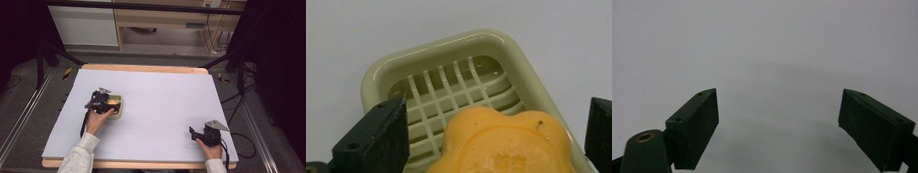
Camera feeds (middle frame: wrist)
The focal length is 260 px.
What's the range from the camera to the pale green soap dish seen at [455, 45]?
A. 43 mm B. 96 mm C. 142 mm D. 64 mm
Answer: C
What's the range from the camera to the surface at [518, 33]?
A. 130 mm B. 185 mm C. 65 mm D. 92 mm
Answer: B
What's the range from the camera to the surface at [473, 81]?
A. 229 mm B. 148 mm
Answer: B
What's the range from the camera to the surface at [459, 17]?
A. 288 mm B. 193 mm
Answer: B
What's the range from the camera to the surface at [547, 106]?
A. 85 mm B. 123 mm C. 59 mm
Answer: B
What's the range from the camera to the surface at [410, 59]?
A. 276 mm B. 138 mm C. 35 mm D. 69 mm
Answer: B
